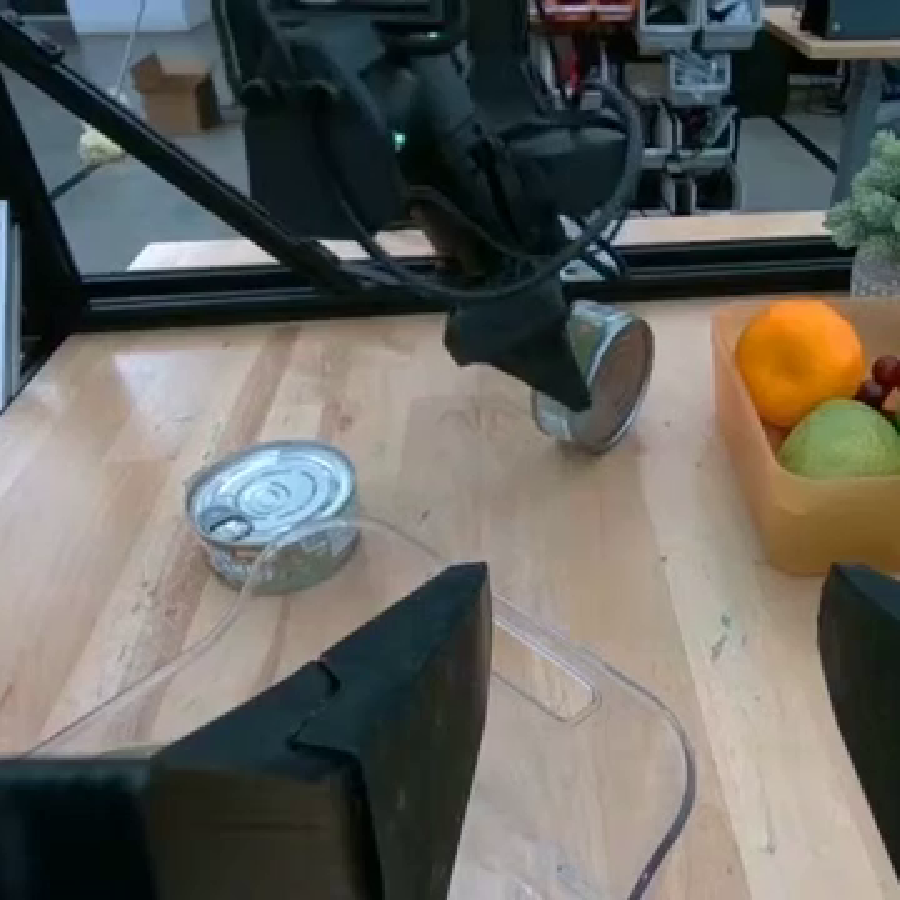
Increasing the gripper's distance from the small food can at (273, 488) requires a lateral move to the right.
Looking at the image, the round can at (611, 336) is positioned relative to the small food can at (273, 488) in this vertical direction: up.
If the robot picked up the small food can at (273, 488), it would carry it to the round can at (611, 336) by moving it to the right in the frame.
